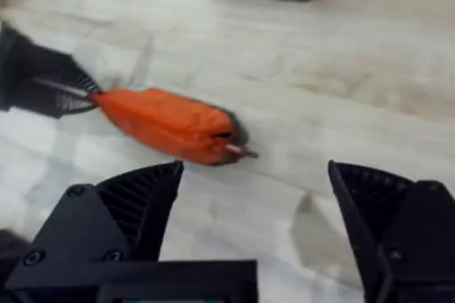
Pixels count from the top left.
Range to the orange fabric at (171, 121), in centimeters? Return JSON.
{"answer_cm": 41.4}
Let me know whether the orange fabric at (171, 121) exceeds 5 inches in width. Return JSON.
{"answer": false}
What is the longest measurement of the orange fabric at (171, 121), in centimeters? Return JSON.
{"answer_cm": 19.9}
